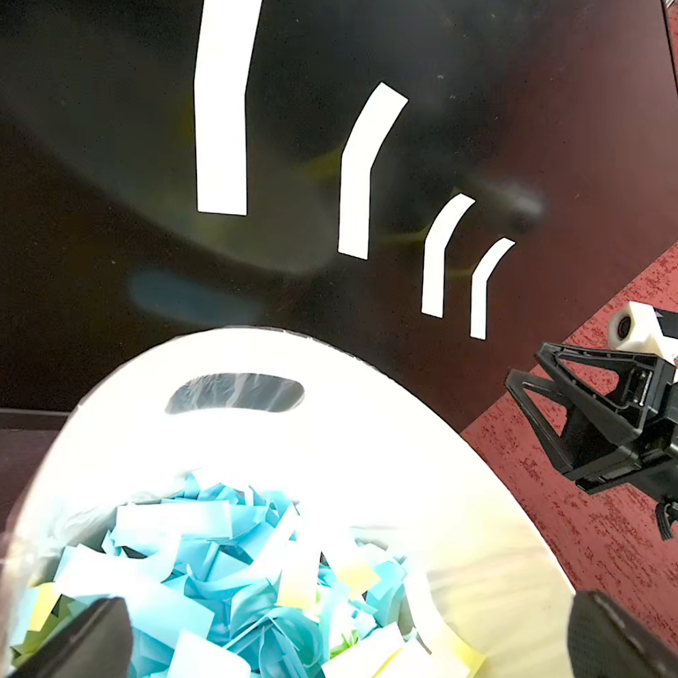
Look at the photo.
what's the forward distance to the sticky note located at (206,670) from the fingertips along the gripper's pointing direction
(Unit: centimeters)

It's 4.8cm.

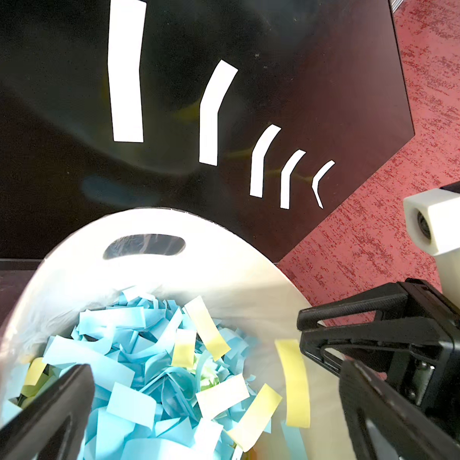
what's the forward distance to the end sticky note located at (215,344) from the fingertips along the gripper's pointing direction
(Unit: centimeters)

It's 12.2cm.

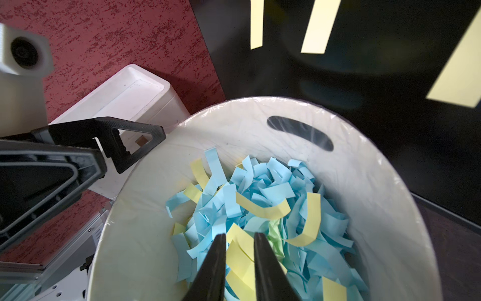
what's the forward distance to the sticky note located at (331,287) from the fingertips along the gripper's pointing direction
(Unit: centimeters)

It's 1.9cm.

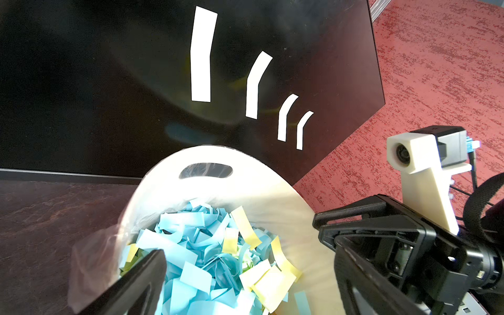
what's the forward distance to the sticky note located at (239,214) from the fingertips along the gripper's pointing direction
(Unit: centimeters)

It's 14.4cm.

